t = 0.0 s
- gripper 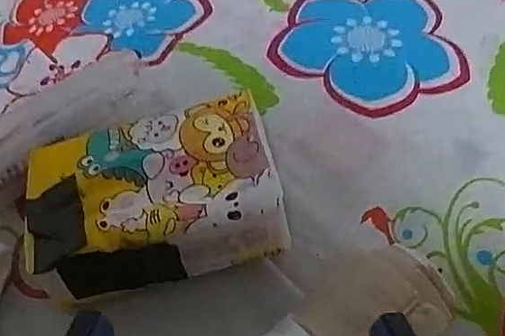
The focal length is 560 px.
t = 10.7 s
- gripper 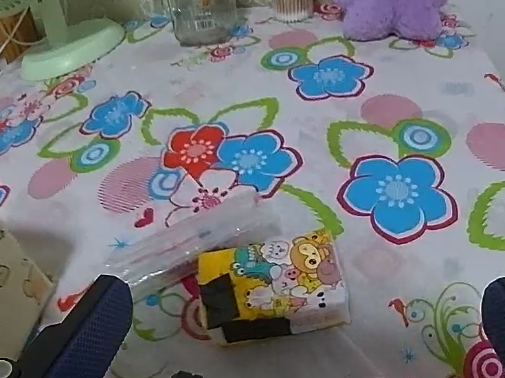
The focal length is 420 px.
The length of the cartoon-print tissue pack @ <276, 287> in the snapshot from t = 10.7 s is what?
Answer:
72 millimeters
